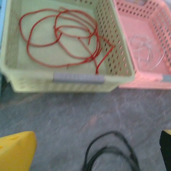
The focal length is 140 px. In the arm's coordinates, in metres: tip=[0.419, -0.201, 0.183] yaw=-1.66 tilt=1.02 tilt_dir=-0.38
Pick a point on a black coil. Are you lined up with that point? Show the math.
Black coil: at (111, 151)
Where the gripper would land if lowered straight down: (55, 152)
Gap right in the image ≈ 0.102 m
Gap up in the image ≈ 0.004 m
Image right, in the arm's axes = (cos(yaw), sin(yaw)) = (cos(-1.66), sin(-1.66)) = (-0.089, -0.996)
Image up, in the arm's axes = (-sin(yaw), cos(yaw)) = (0.996, -0.089)
Move = gap right × image right + gap up × image up = 0.102 × (-0.089, -0.996) + 0.004 × (0.996, -0.089) = (-0.005, -0.102) m
New position = tip + move = (0.419, -0.201) + (-0.005, -0.102) = (0.414, -0.303) m
Distance to move = √((-0.005)² + (-0.102)²) = 0.102 m
Lined up (within 0.02 m)? 0.102 ≥ 0.02, so no
